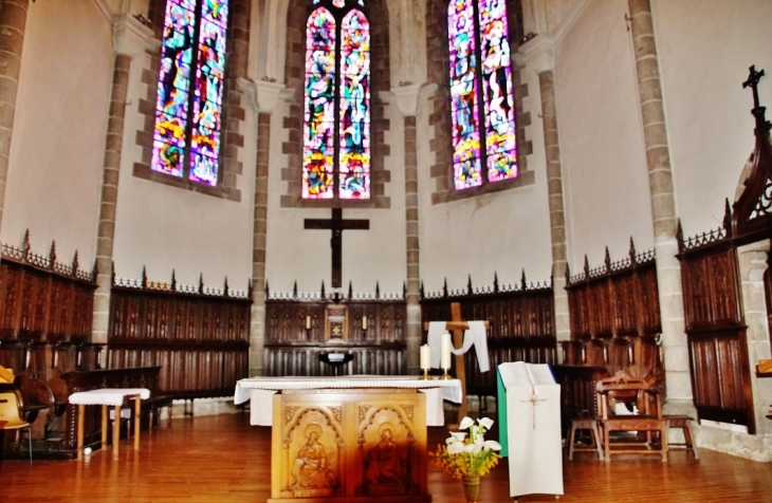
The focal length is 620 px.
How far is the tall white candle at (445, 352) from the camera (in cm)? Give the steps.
Edge pixels: (447, 331), (446, 373)
Real size ~ 41.9 cm
Size in the image = sqrt((447 - 446)**2 + (373 - 331)**2) = 42 px
Depth = focal length * real size / size in the image = 620 * 41.9 / 42 = 618.5 cm
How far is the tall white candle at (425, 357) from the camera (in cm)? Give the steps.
Edge pixels: (424, 344), (425, 370)
Real size ~ 25.6 cm
Size in the image = sqrt((425 - 424)**2 + (370 - 344)**2) = 26 px
Depth = focal length * real size / size in the image = 620 * 25.6 / 26 = 610.5 cm
